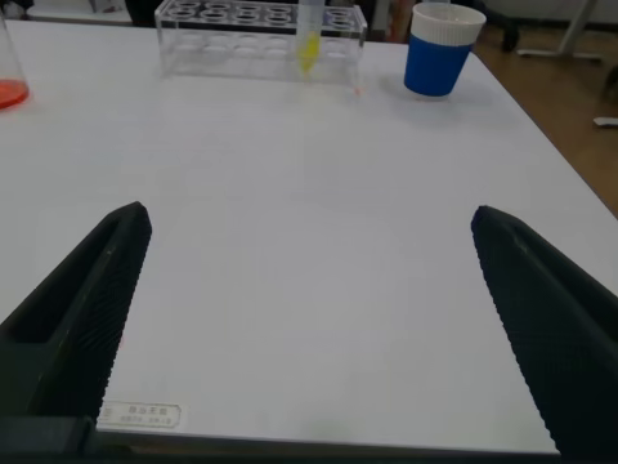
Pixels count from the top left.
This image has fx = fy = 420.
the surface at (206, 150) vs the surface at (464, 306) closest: The surface at (464, 306)
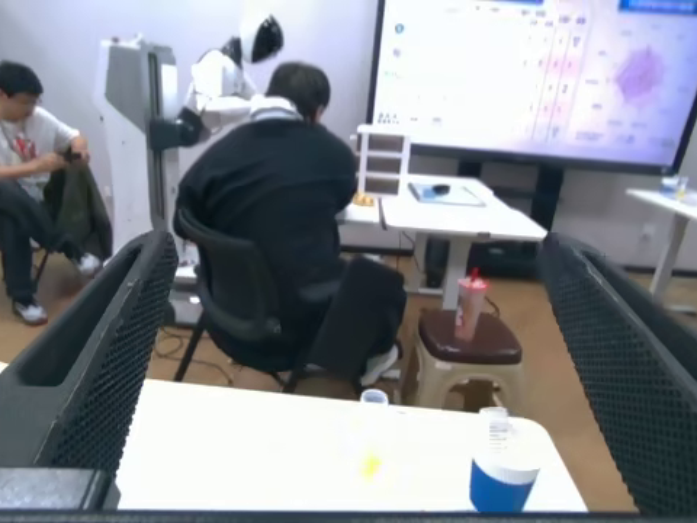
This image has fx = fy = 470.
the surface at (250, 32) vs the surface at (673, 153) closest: The surface at (250, 32)
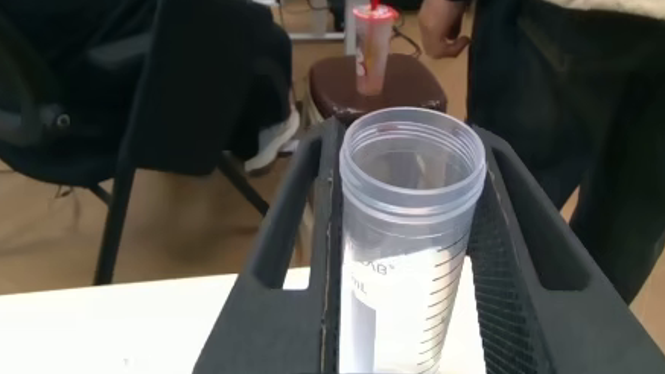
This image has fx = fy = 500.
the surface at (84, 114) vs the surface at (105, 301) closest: The surface at (105, 301)
